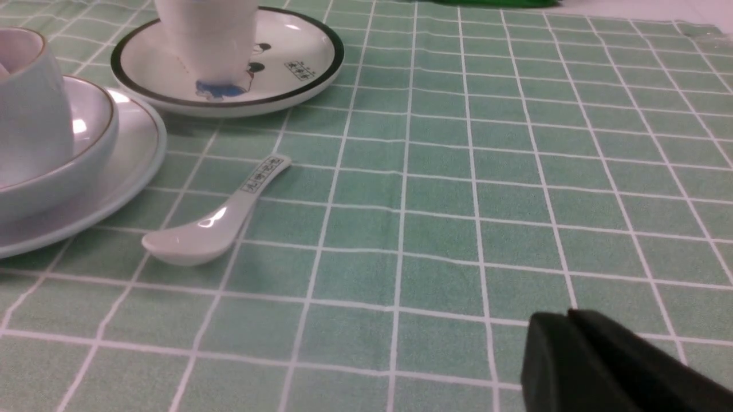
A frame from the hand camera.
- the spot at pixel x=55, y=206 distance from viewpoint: 28.9 cm
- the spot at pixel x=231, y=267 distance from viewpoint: 29.2 cm
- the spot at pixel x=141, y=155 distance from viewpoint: 33.7 cm
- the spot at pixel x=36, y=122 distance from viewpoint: 27.6 cm
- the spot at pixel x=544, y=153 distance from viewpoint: 38.9 cm
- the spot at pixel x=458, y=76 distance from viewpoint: 47.2 cm
